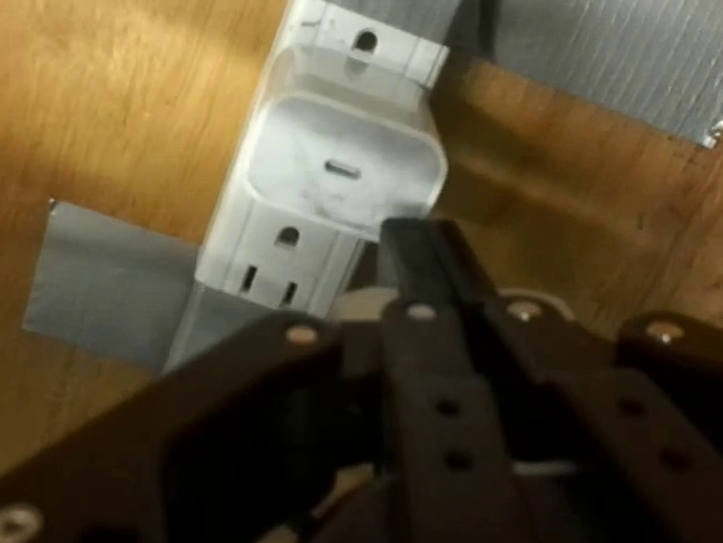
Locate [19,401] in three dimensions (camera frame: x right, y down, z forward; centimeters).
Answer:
(-11.9, 4.6, 27.7)

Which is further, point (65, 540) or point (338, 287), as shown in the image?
point (338, 287)

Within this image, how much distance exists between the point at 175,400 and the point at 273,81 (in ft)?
0.359

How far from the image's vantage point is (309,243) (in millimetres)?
228

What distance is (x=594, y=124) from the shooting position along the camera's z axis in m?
0.257

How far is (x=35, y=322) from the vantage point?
0.264 m

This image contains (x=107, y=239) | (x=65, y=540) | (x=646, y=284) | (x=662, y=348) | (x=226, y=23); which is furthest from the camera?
(x=646, y=284)

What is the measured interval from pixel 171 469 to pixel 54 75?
176mm

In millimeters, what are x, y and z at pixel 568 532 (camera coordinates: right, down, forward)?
(21, 27, 89)

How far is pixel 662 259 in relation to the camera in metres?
0.276

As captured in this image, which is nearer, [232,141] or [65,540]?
[65,540]

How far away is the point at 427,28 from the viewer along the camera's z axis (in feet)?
0.690

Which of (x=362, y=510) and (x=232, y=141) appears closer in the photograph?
(x=362, y=510)

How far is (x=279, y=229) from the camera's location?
0.227m

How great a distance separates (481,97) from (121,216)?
11.7 cm

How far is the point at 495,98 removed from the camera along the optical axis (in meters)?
0.251

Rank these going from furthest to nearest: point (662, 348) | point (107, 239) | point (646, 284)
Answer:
point (646, 284)
point (107, 239)
point (662, 348)

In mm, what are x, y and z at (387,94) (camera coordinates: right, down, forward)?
(6, -43, 198)

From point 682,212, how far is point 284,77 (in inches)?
5.78

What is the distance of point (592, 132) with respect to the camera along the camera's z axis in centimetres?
25.8

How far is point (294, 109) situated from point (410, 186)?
32 mm

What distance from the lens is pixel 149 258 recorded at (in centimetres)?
25.8

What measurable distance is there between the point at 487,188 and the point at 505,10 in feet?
0.178
